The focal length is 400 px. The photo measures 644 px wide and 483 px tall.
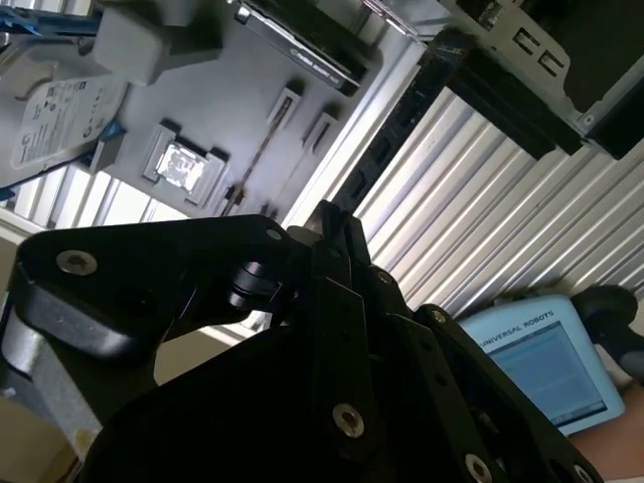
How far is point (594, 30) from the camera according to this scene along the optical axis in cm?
25.7

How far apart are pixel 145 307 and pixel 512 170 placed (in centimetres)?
37.0

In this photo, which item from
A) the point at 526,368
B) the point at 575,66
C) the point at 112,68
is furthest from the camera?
the point at 526,368

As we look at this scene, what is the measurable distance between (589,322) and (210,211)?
41.5 centimetres

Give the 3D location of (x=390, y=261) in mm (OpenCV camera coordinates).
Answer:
(72, 21, 415)

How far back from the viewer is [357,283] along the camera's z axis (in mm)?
120

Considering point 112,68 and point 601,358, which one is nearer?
point 112,68

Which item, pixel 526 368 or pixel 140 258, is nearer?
pixel 140 258

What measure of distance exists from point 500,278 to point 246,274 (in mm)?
383

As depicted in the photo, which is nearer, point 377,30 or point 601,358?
point 377,30

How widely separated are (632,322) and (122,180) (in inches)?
22.40

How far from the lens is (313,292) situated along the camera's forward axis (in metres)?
0.091

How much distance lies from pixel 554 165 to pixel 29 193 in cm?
50.2

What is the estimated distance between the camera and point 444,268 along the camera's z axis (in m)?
0.417

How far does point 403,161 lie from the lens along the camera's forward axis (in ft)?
1.195

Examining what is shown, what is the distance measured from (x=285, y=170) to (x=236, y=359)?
30.0cm

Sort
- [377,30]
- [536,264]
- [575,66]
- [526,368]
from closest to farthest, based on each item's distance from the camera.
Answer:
[575,66]
[377,30]
[536,264]
[526,368]

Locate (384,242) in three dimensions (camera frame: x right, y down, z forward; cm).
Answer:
(6.4, 0.1, 40.4)

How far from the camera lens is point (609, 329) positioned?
41.4cm

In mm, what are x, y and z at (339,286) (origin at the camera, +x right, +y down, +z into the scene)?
(4, 11, 97)

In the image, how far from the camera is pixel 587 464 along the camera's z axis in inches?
3.13

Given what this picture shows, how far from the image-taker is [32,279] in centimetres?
6.4

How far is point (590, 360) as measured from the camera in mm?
432
